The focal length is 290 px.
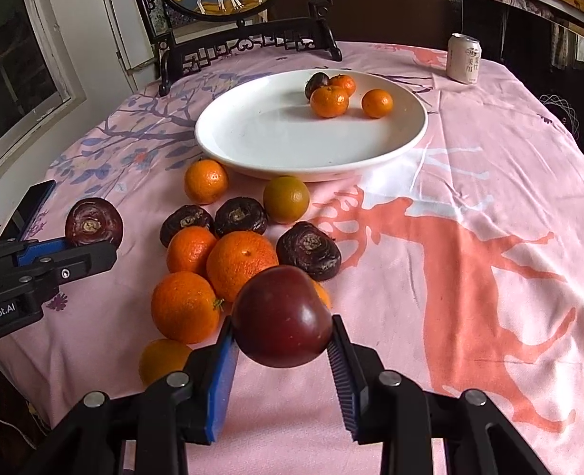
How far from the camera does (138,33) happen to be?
44.38 inches

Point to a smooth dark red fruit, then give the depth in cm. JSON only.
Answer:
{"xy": [282, 314], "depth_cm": 9.6}

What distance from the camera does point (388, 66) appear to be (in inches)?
18.66

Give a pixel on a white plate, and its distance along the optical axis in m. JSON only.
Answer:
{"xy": [269, 139], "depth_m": 0.311}

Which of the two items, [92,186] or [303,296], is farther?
[92,186]

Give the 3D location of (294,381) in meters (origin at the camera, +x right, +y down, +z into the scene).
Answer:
(0.002, 0.081, 0.151)

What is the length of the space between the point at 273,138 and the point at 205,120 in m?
0.08

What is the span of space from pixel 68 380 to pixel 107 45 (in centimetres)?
160.3

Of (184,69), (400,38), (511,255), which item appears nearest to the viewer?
(511,255)

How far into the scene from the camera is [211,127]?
31.3cm

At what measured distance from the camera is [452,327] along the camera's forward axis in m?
0.16

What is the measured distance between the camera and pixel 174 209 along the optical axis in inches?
10.43

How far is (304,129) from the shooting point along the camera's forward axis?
1.043 feet

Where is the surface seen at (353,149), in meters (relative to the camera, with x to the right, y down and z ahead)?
(0.062, -0.088, 0.281)

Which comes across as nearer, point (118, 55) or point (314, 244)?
point (314, 244)

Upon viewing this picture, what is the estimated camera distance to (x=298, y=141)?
303 millimetres

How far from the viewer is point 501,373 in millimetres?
128

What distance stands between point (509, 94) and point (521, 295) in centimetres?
44.2

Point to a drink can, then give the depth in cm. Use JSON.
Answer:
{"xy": [464, 58], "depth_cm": 38.1}

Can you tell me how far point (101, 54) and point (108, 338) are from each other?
5.074 feet
